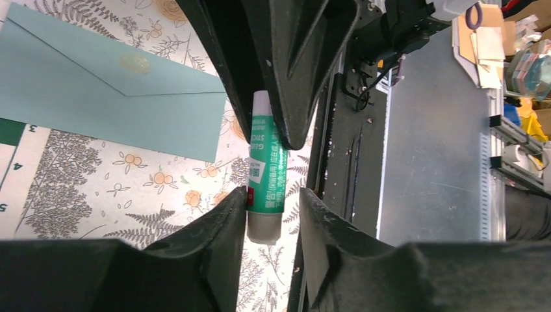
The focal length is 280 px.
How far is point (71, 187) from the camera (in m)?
0.269
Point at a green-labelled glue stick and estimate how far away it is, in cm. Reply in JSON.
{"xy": [268, 154], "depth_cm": 13.4}
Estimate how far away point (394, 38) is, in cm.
40.7
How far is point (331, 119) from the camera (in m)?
0.447
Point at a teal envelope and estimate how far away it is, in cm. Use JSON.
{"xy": [88, 87], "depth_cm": 28.5}
